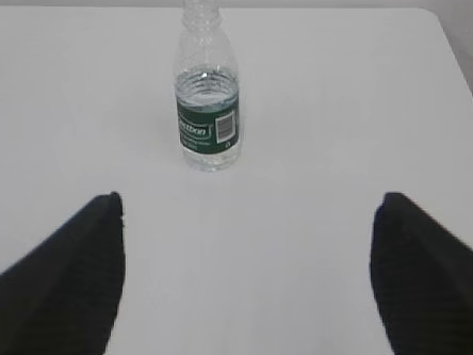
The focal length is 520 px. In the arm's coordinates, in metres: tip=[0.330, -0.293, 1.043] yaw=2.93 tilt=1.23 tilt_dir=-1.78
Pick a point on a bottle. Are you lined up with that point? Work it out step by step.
Bottle: pixel (206, 68)
Where the gripper would land if lowered straight down: below the picture
Gap right in the picture ≈ -0.029 m
Gap up in the picture ≈ 0.285 m
Picture right, in the arm's axes = (cos(yaw), sin(yaw)) = (cos(2.93), sin(2.93)) = (-0.978, 0.210)
Picture up, in the arm's axes = (-sin(yaw), cos(yaw)) = (-0.210, -0.978)
Move = gap right × picture right + gap up × picture up = -0.029 × (-0.978, 0.210) + 0.285 × (-0.210, -0.978) = (-0.031, -0.285) m
Goal = tip + move = (0.330, -0.293) + (-0.031, -0.285) = (0.299, -0.578) m
Distance to move = √((-0.031)² + (-0.285)²) = 0.287 m
Lined up (within 0.02 m)? 0.287 ≥ 0.02, so no
